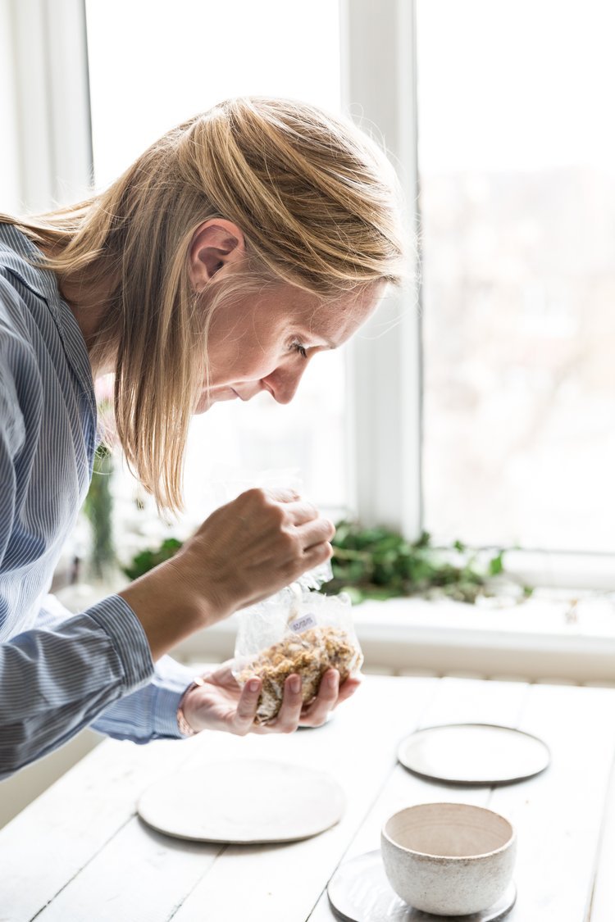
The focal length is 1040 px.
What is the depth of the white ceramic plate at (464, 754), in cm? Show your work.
Endpoints: (396, 757), (550, 757)
Real size ~ 20.6 cm
Size in pixels = 550 - 396 = 154 px
Distance = focal length * real size / size in pixels = 1040 * 20.6 / 154 = 139.1 cm
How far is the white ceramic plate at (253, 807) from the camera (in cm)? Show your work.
Endpoints: (137, 802), (346, 802)
Real size ~ 25.2 cm
Size in pixels = 346 - 137 = 209 px
Distance = focal length * real size / size in pixels = 1040 * 25.2 / 209 = 125.4 cm
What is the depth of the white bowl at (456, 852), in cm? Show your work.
Endpoints: (381, 856), (515, 856)
Real size ~ 12.7 cm
Size in pixels = 515 - 381 = 134 px
Distance = focal length * real size / size in pixels = 1040 * 12.7 / 134 = 98.6 cm
